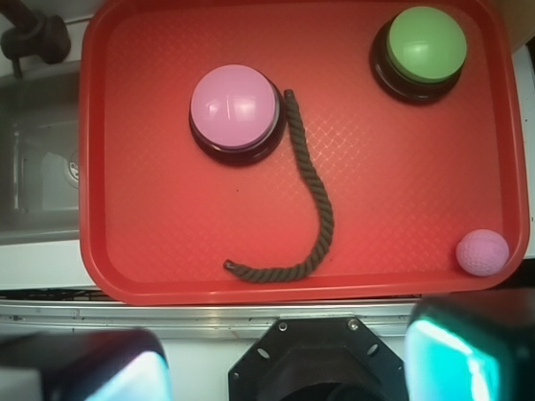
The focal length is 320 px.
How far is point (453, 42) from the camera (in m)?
0.262
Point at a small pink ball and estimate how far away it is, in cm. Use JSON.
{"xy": [482, 252], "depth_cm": 25.9}
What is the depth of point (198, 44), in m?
0.296
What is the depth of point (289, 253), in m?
0.291
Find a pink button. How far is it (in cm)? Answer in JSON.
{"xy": [235, 108], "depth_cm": 26.2}
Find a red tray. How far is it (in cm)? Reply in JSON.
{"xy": [144, 221], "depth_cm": 29.2}
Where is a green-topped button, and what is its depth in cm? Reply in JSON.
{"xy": [423, 51], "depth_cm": 26.1}
